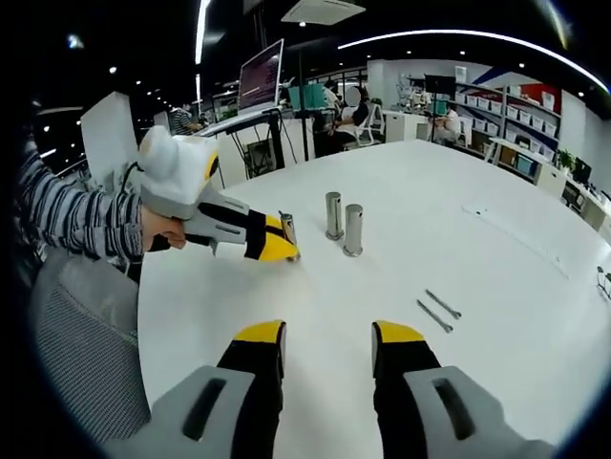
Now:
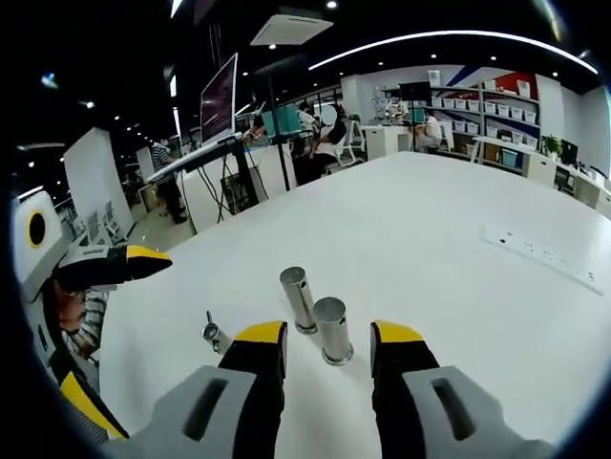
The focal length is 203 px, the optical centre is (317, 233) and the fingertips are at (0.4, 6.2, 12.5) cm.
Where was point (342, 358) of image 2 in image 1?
[356, 250]
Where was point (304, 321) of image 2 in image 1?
[333, 231]
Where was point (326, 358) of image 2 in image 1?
[345, 252]
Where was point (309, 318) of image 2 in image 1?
[337, 229]
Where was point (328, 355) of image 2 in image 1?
[348, 249]
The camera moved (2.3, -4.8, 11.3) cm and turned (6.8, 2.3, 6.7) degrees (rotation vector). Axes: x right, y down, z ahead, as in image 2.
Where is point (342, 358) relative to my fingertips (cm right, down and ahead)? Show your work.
Same point in image 1: (356, 250)
Lens distortion: too large to triangulate
Estimated depth: about 13.3 cm
Right of the camera: about 1.9 cm
Down from the camera: about 9.5 cm
From the fingertips = (right, down, depth) - fingertips = (1.9, 9.5, 13.3) - (0.4, 6.2, 12.5) = (1.5, 3.3, 0.8) cm
Is that point where the fingertips would close? no
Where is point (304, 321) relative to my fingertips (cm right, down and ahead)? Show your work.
Same point in image 1: (333, 231)
Lens distortion: too large to triangulate
Estimated depth: about 16.0 cm
Right of the camera: about -1.2 cm
Down from the camera: about 7.5 cm
From the fingertips = (right, down, depth) - fingertips = (-1.2, 7.5, 16.0) - (0.4, 6.2, 12.5) = (-1.6, 1.3, 3.5) cm
Is that point where the fingertips would close? no
